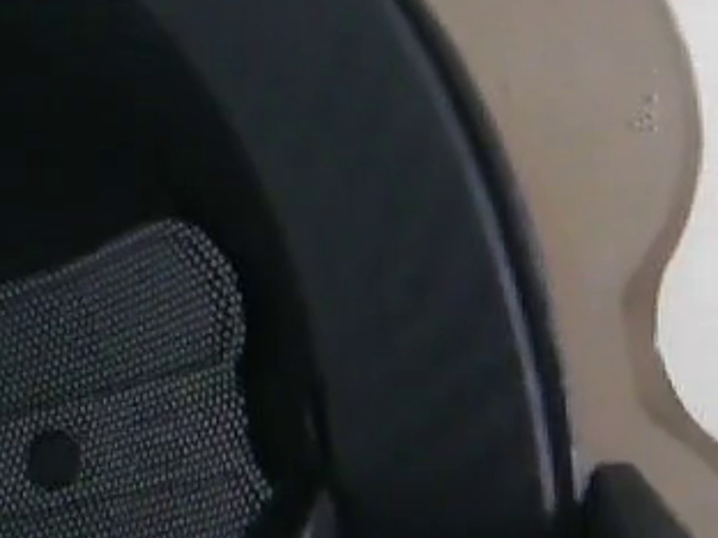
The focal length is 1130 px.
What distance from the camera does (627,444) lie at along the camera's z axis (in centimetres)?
23.4

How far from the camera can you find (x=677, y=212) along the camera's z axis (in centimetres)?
23.8

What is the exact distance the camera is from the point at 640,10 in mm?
245

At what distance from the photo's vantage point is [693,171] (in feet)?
0.781

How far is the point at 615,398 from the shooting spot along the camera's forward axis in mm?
236

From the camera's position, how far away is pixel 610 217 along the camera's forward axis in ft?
0.787

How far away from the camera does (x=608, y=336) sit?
0.781 feet

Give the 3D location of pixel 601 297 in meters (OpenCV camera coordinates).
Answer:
(0.052, 0.006, 0.239)

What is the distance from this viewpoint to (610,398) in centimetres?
23.6

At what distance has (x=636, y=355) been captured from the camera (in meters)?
0.237

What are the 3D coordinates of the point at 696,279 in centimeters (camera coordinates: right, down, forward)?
(7.2, 0.2, 23.6)
